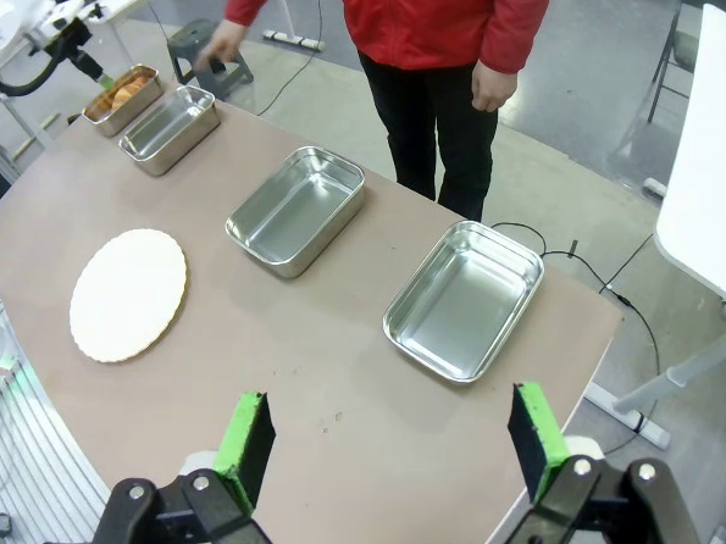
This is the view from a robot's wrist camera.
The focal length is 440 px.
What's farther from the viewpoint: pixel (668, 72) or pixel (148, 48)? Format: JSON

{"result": "pixel (148, 48)"}

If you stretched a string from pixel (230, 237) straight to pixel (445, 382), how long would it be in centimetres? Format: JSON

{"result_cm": 37.5}

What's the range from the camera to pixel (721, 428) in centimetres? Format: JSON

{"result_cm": 109.7}

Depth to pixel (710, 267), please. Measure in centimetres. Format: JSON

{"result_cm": 51.4}

